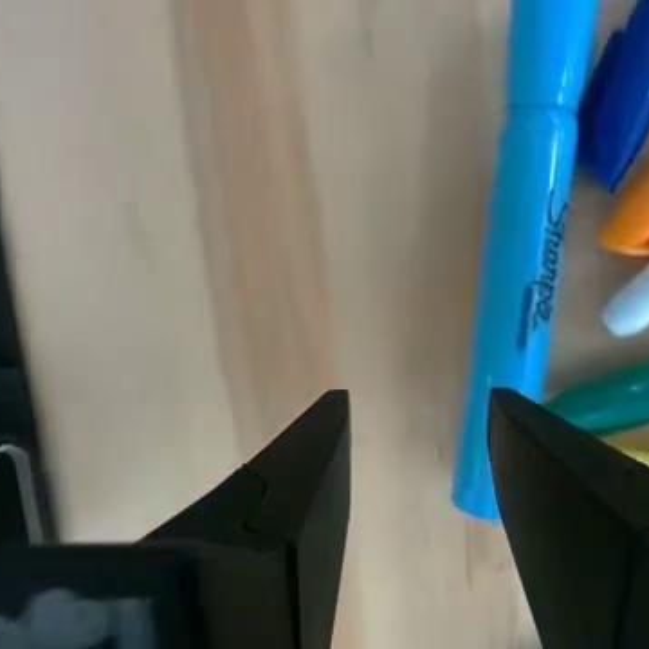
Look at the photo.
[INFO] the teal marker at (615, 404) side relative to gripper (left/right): right
